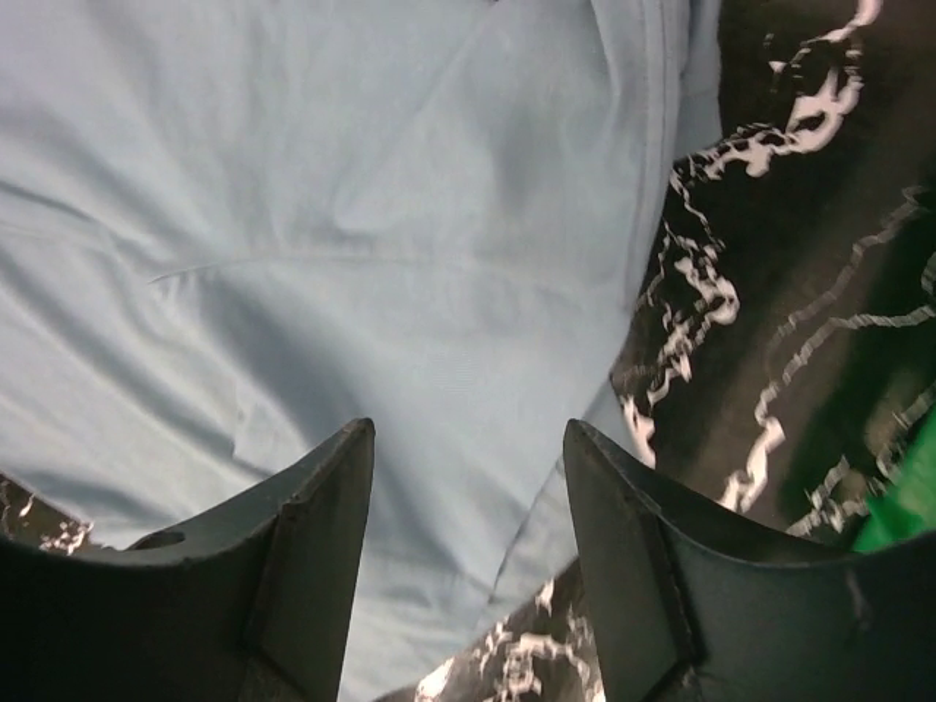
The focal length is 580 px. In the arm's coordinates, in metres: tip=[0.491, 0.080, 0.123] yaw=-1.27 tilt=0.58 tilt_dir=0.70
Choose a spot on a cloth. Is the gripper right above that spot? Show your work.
Cloth: at (294, 218)
Where the gripper would land: (532, 321)
Offset right in the image ~ -0.111 m
Offset up in the image ~ 0.042 m
Image right, in the arm's axes = (cos(yaw), sin(yaw)) = (cos(-1.27), sin(-1.27)) = (0.296, -0.955)
Image up, in the arm's axes = (-sin(yaw), cos(yaw)) = (0.955, 0.296)
Move = offset right * image right + offset up * image up = -0.111 * (0.296, -0.955) + 0.042 * (0.955, 0.296) = (0.007, 0.118) m
Target = tip + move = (0.491, 0.080) + (0.007, 0.118) = (0.498, 0.198) m
Length of the move = sqrt(0.007**2 + 0.118**2) = 0.118 m
Lined up (within 0.02 m)? 0.118 >= 0.02, so no
